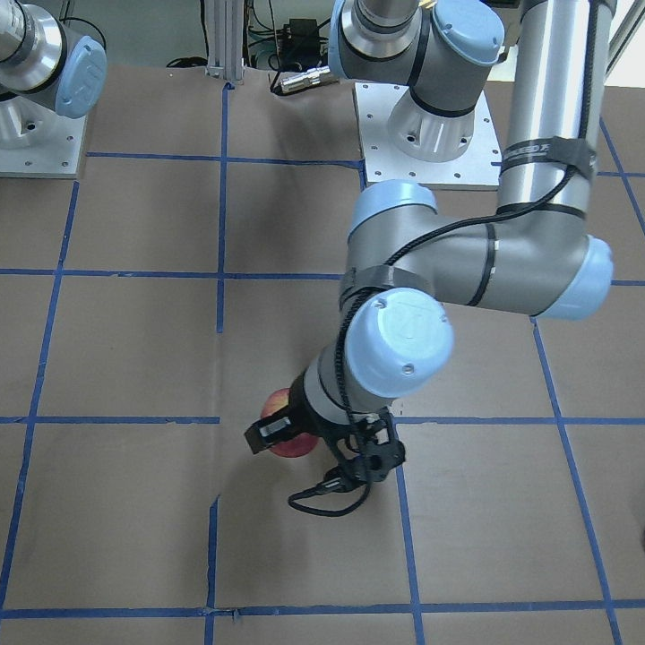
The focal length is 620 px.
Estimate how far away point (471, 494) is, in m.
0.82
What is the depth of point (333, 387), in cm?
53.4
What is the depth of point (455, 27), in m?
0.92
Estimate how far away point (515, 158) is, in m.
0.54
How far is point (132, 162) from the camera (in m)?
1.08
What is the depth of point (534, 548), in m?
0.79
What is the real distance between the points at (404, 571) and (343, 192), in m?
0.61
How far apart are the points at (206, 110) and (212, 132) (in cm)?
5.7
